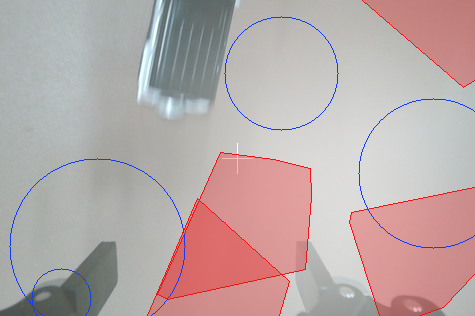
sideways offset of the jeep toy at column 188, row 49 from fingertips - 0.010 m left
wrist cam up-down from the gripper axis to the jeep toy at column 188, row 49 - 0.107 m up
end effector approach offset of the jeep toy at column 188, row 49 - 0.014 m
